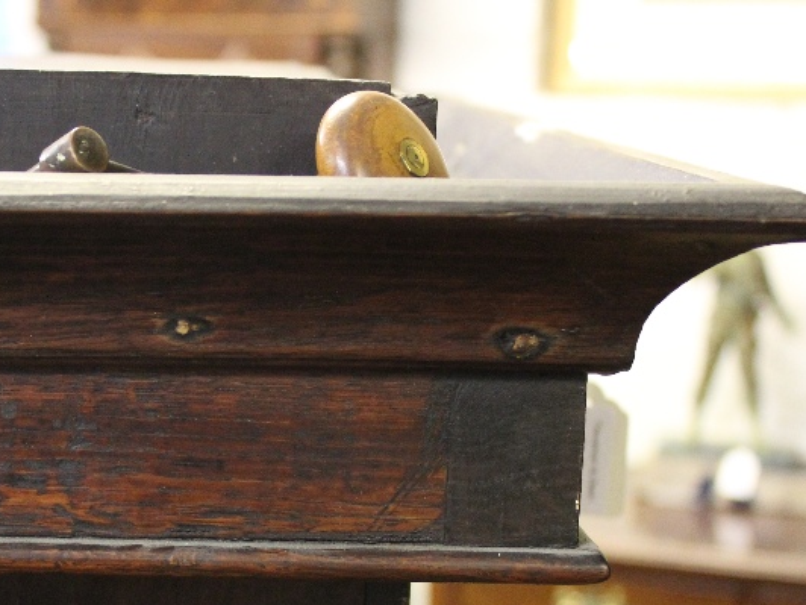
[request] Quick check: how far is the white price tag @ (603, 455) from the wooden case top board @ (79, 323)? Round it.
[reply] Approximately 19 cm
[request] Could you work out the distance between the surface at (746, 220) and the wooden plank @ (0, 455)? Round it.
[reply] Approximately 16 cm
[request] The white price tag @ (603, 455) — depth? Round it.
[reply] Approximately 57 cm
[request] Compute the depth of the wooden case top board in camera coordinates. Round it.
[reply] Approximately 44 cm
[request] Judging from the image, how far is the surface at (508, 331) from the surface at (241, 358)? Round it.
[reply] Approximately 6 cm
